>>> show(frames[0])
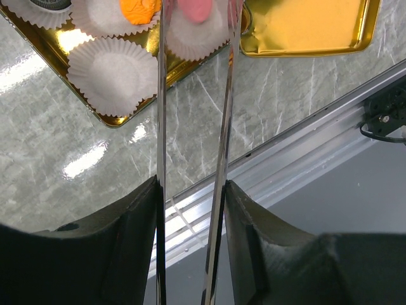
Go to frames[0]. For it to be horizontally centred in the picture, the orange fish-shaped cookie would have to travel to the right.
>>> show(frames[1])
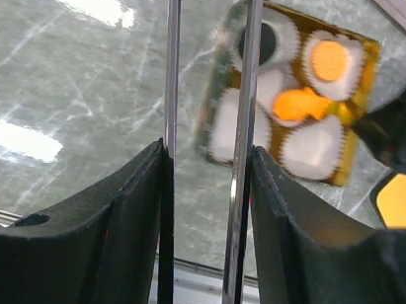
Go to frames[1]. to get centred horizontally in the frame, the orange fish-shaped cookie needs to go left.
